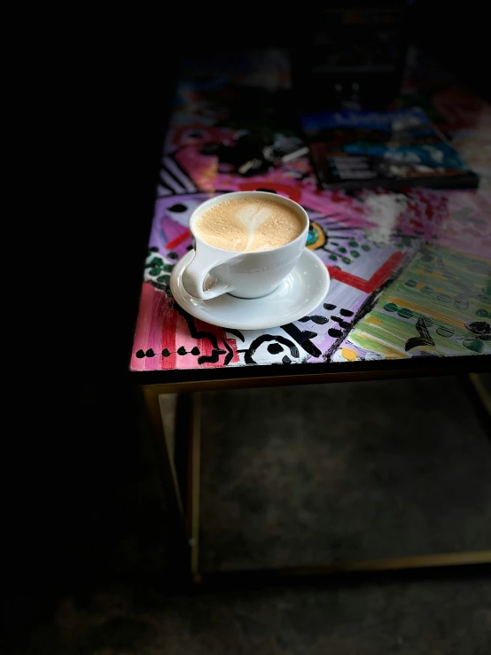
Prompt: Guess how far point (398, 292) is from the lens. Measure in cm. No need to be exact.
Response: 73 centimeters

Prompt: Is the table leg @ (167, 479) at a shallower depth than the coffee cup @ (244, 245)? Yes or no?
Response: no

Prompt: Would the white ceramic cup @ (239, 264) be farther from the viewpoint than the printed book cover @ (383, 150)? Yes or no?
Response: no

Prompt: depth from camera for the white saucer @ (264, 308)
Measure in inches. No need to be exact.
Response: 27 inches

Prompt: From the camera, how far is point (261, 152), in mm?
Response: 950 millimeters

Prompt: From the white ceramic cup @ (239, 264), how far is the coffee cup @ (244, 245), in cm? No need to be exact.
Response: 3 centimeters

